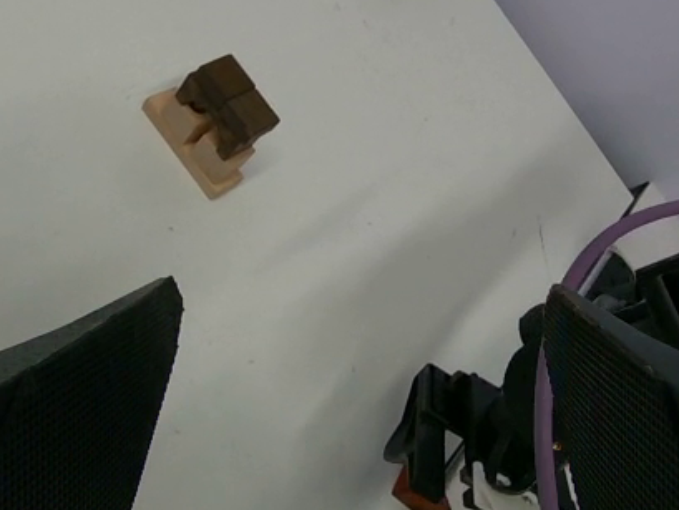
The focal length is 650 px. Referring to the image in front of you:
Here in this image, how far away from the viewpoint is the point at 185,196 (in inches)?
19.62

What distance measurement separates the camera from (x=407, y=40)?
0.718 meters

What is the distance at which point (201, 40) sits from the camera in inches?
21.96

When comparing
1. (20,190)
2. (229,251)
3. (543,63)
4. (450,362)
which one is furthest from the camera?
(543,63)

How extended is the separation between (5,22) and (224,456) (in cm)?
34.2

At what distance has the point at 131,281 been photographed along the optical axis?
454 mm

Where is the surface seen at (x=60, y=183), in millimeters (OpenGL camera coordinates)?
(-189, 49, -450)

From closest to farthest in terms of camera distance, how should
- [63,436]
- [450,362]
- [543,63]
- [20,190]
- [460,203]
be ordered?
[63,436], [20,190], [450,362], [460,203], [543,63]

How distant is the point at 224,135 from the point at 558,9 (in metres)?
0.604

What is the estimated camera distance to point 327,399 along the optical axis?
506mm

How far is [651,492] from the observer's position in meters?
0.086

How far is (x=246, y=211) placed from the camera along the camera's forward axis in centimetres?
52.4

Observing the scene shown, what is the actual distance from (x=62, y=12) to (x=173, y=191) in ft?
0.530

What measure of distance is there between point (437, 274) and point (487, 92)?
0.917 feet

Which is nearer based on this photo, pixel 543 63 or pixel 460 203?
pixel 460 203

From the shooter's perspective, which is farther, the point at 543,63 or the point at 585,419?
the point at 543,63

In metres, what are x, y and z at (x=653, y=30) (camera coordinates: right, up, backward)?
(0.403, 0.288, -0.791)

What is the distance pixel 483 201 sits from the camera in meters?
0.692

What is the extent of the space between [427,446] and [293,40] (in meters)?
0.404

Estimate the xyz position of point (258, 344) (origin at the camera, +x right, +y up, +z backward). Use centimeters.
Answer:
(-5.9, -6.5, -49.0)

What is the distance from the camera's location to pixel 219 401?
460 millimetres

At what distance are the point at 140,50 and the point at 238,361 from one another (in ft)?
0.848

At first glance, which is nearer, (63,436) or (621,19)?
(63,436)
